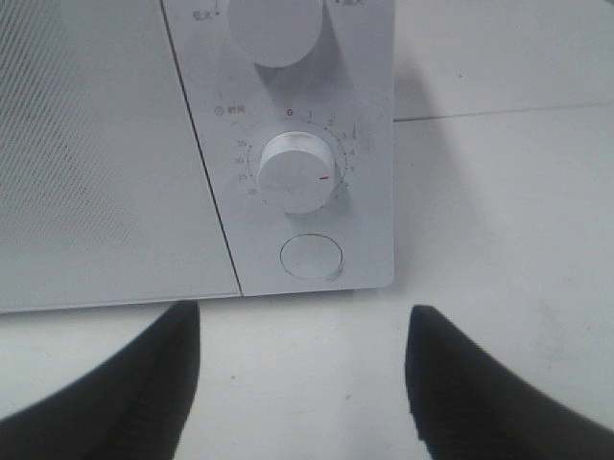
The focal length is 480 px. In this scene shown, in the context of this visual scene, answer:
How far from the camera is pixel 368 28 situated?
0.197m

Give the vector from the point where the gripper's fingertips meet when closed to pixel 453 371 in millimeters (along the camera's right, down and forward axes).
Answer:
(28, 0, -26)

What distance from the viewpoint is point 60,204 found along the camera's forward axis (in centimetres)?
25.7

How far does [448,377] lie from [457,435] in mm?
10

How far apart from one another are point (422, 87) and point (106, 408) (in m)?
0.525

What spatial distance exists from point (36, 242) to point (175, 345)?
8.63 inches

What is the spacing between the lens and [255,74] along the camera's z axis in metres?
0.210

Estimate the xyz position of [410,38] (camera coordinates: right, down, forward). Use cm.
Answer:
(14.3, -24.1, 67.1)

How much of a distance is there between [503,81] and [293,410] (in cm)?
43.9

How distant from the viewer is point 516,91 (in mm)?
512

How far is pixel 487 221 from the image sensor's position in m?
0.347

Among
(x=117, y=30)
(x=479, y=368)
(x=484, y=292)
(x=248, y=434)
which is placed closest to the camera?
(x=479, y=368)

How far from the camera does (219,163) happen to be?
238 millimetres

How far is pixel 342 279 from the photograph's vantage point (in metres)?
0.283

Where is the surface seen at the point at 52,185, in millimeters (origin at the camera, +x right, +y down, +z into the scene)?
(-131, -14, 249)

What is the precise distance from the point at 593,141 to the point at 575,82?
0.417ft

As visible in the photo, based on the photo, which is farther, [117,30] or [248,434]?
[248,434]

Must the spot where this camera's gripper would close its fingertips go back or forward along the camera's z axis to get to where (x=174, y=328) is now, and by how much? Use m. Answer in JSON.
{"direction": "back", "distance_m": 0.023}

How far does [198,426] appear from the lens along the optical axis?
24.6 cm

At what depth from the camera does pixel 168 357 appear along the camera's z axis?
9.0 cm

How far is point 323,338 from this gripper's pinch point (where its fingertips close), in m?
0.166

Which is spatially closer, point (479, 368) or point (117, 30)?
point (479, 368)

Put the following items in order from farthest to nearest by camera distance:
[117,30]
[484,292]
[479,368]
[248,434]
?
1. [484,292]
2. [248,434]
3. [117,30]
4. [479,368]

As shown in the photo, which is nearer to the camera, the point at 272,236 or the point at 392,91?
the point at 392,91

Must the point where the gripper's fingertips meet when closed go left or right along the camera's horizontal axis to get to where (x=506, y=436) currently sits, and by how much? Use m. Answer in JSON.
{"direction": "right", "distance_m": 0.030}

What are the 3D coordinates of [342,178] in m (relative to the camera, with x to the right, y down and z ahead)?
(0.017, -0.017, 0.241)
